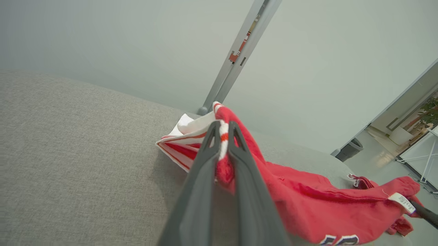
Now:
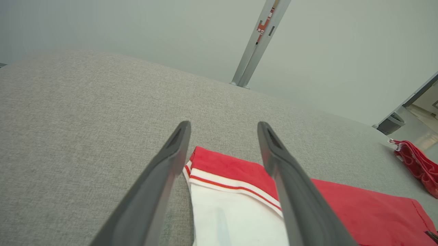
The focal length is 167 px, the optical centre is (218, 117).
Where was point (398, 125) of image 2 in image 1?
[357, 149]
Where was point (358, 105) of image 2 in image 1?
[322, 132]
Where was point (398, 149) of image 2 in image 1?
[356, 185]
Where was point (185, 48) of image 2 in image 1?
[155, 71]
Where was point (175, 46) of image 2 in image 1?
[144, 68]
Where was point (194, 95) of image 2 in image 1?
[151, 136]
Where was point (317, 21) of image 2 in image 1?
[284, 56]
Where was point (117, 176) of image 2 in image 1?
out of view
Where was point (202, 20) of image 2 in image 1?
[173, 46]
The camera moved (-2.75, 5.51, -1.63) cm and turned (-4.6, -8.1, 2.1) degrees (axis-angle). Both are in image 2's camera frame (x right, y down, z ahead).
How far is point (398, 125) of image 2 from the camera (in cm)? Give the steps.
Same point in image 1: (357, 149)
Lens distortion: too large to triangulate
Depth by eye ~ 103.8 cm
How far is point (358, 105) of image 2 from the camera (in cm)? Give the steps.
Same point in image 1: (322, 132)
Lens distortion: small
Corrected for the turn = (322, 132) rotated by (4.6, 8.1, -2.1) degrees = (358, 115)
Parallax in y = 115 - 105 = 10 px
Pixels from centre = 115 - 117 = -2 px
Depth = (focal length * move down - pixels from centre * move ahead) / parallax = (167 * 5.51 - (-2) * (-1.63)) / 10 = (920.17 - 3.26) / 10 = 916.91 / 10 = 91.7 cm
